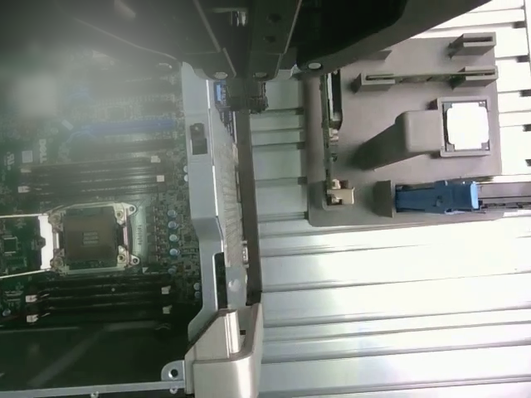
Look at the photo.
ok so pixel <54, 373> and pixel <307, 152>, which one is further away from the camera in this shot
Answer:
Of pixel <54, 373> and pixel <307, 152>, the more remote from the camera is pixel <307, 152>.
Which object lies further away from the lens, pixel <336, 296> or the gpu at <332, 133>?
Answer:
Checking pixel <336, 296> against the gpu at <332, 133>, the farther from the camera turns out to be pixel <336, 296>.
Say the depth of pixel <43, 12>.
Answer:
Pixel <43, 12> is at a depth of 74 millimeters.
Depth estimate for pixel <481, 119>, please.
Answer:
The camera is separated from pixel <481, 119> by 354 millimeters.
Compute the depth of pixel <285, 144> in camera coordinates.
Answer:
Along the camera's viewing axis, pixel <285, 144> is 371 millimeters out.
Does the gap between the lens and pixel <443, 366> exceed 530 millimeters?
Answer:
No
